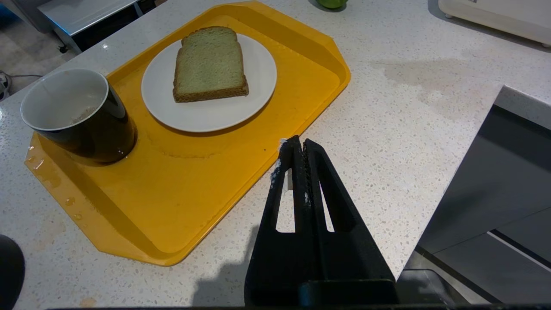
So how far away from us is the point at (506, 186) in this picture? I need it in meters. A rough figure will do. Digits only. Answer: 0.59
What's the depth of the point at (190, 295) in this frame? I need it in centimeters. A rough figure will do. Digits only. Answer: 30
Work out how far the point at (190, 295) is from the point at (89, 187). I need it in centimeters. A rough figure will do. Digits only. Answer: 18
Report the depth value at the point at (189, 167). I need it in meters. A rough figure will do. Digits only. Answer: 0.37
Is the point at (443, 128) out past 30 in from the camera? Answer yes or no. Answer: no
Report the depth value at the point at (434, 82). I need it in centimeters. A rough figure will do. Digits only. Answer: 44
